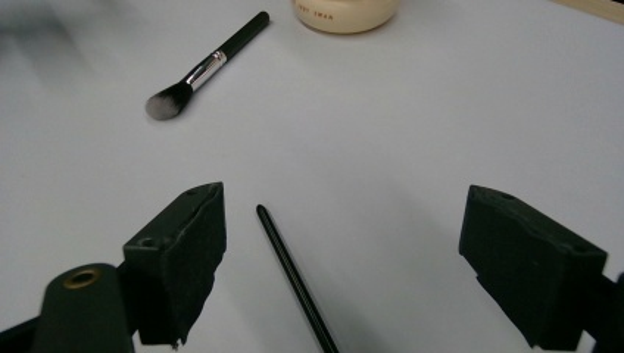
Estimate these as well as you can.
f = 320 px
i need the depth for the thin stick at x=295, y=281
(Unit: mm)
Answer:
160 millimeters.
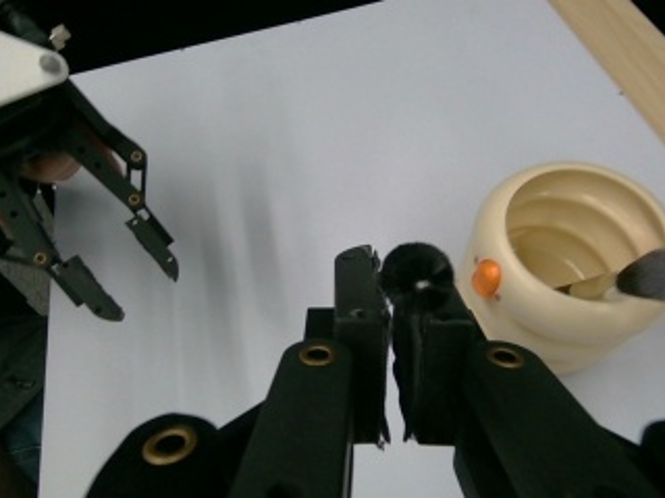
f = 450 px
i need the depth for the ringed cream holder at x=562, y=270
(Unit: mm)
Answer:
304 millimeters.
